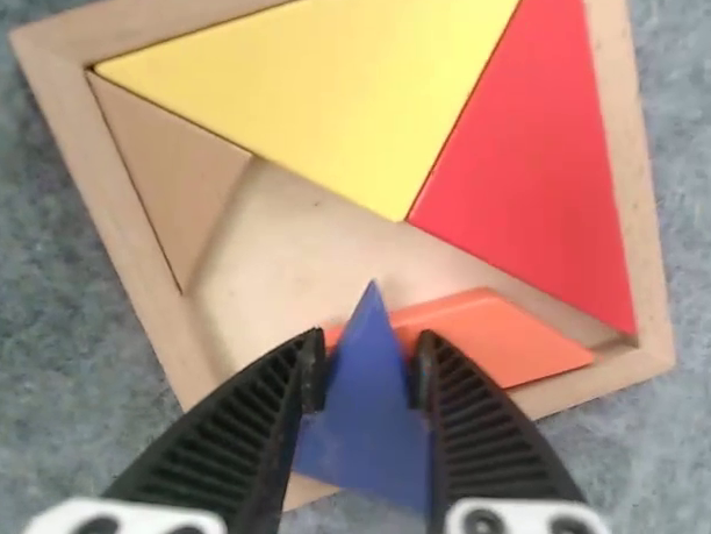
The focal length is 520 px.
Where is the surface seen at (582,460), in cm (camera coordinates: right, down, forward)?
(6.5, 5.5, 14.9)

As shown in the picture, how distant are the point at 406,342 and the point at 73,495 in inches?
3.62

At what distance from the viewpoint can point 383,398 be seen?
0.389 feet

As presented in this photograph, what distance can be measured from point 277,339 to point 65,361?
4.9cm

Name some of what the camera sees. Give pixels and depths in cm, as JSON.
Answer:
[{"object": "square wooden tray", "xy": [126, 218], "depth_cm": 11.1}, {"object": "blue triangle", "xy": [367, 421], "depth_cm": 12.1}, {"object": "plain wooden triangle", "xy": [173, 189], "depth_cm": 11.0}, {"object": "red triangle", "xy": [532, 182], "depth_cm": 11.8}, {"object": "large yellow triangle", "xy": [334, 94], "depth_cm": 10.9}, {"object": "orange parallelogram", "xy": [497, 334], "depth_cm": 12.7}]

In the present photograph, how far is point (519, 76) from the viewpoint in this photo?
112mm

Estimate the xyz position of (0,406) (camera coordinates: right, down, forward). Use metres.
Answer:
(-0.084, 0.033, 0.126)

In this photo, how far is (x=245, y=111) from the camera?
0.354 feet

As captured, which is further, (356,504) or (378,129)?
(356,504)

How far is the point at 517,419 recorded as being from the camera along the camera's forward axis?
95 millimetres

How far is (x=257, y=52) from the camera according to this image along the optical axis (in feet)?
0.346

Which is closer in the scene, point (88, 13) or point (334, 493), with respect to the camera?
point (88, 13)

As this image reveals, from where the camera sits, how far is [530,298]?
0.433 ft

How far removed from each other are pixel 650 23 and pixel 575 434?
108 mm

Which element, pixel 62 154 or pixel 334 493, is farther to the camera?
pixel 334 493

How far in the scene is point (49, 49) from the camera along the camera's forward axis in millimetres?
101

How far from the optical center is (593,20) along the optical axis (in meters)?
0.111

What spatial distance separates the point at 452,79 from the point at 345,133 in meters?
0.025
